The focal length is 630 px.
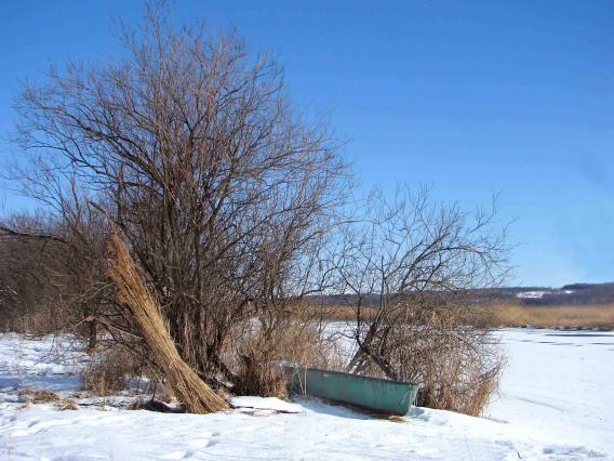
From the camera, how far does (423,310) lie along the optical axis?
38.4 feet

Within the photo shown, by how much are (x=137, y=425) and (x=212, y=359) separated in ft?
9.20

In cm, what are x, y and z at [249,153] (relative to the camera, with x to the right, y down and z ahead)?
(-93, -124, 1017)

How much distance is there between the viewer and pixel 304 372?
33.7 feet

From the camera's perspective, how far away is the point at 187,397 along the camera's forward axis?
8.50 meters

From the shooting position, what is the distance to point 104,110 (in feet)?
33.4

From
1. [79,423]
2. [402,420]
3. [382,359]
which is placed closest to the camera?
[79,423]

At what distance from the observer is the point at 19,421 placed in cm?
745

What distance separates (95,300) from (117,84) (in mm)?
3428

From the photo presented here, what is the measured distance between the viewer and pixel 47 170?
10.6 m

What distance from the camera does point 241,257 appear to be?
10298 millimetres

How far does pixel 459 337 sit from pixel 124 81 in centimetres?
722

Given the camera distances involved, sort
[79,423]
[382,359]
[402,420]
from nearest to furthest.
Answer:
[79,423] < [402,420] < [382,359]

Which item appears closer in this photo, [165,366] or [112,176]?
[165,366]

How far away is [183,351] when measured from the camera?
381 inches

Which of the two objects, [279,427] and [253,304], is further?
[253,304]

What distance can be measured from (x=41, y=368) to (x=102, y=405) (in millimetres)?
5336

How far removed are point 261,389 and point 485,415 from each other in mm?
4140

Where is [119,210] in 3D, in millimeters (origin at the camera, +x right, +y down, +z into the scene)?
(-2989, -319, 10073)

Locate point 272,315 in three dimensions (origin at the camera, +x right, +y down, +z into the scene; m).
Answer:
(-0.56, 1.39, 10.36)

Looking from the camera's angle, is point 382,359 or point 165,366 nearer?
point 165,366

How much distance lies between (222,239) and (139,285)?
2.11 meters

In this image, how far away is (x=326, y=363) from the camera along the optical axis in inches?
445
